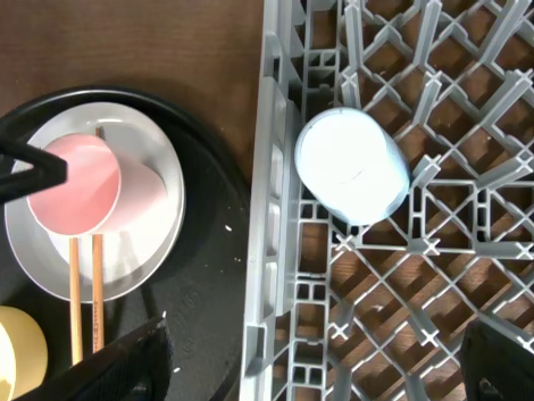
Q: Depth to the light-blue cup, please.
1: 45.4 cm 2: 21.9 cm
A: 2
Q: width of the light-blue cup?
1: 8.4 cm 2: 5.7 cm
A: 2
